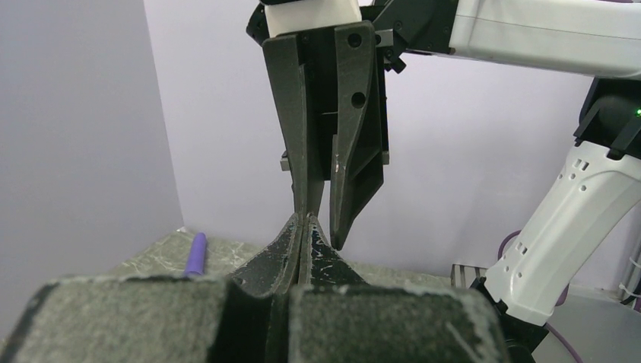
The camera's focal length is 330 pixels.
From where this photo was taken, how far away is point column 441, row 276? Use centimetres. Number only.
67.2
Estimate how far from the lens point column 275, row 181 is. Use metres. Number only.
0.777
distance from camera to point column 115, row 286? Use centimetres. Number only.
3.4
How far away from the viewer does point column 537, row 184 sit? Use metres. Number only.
0.597
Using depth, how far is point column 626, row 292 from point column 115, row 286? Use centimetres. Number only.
81.0
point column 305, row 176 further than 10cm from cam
yes
